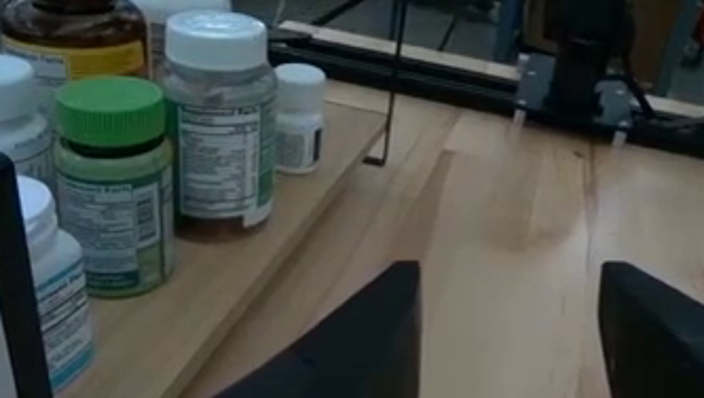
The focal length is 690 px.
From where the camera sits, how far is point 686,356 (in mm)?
71

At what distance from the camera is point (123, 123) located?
1.036ft

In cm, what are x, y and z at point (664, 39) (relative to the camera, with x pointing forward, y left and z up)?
(271.6, -132.3, 67.7)

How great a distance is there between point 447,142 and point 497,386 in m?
0.333

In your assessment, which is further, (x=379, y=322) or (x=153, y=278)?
(x=153, y=278)

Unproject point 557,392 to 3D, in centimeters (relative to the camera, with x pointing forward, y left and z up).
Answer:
(37.6, -11.6, -10.9)

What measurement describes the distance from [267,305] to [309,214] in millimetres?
63

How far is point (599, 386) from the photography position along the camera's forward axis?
0.383 metres

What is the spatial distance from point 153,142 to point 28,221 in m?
0.082

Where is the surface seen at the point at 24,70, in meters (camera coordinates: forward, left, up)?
(0.349, 0.153, 0.061)

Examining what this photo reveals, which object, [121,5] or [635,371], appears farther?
[121,5]

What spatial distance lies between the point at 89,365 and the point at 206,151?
121 mm

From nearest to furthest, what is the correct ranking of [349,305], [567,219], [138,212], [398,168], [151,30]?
1. [349,305]
2. [138,212]
3. [151,30]
4. [567,219]
5. [398,168]

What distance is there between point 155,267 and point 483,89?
0.504 m

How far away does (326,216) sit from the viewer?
0.525 meters

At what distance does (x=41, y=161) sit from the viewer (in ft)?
1.165

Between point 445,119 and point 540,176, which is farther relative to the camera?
point 445,119

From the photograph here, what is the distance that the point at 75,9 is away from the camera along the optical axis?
0.391m

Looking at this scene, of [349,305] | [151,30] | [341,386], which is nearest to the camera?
[341,386]

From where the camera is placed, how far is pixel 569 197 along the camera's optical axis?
586 mm

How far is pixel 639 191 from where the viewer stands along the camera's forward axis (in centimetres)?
61.4

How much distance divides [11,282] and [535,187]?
47.9 cm

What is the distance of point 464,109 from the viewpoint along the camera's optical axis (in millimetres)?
760
